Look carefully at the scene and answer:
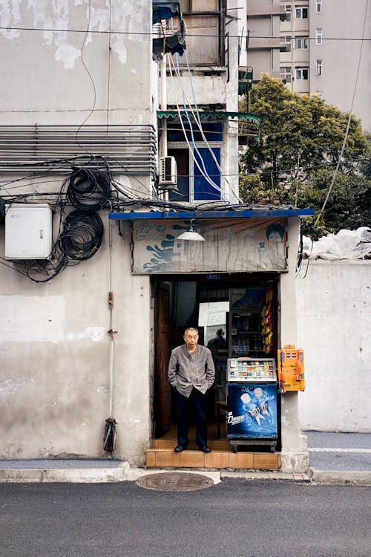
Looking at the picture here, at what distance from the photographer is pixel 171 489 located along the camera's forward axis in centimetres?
953

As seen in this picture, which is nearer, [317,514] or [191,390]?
[317,514]

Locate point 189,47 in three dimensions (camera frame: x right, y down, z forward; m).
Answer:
(0.11, -6.09, 18.95)

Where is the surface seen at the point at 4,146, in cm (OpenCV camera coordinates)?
(-288, -209, 1144)

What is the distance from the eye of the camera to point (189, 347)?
11211 mm

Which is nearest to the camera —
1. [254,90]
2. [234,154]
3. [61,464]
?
[61,464]

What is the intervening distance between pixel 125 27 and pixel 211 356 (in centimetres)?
536

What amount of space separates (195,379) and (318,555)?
4758 mm

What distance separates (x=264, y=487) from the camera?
980 centimetres

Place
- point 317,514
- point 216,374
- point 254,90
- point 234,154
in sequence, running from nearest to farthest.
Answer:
1. point 317,514
2. point 216,374
3. point 234,154
4. point 254,90

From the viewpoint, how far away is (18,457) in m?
11.1

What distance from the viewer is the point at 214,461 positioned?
1088cm

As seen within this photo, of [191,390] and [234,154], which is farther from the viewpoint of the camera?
[234,154]

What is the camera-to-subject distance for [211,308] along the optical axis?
14.9 meters

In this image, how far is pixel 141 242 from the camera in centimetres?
1119

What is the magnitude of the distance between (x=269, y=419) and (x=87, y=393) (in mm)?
2833

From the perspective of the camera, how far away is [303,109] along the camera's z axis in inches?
1383

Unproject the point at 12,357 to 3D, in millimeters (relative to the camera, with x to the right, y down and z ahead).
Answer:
(-2723, 1242, 11312)

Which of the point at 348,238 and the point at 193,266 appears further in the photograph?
the point at 348,238

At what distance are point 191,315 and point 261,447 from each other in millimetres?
4982

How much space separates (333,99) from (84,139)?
156 ft

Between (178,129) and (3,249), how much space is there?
7.12 meters

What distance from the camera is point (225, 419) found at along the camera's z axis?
12.3 m
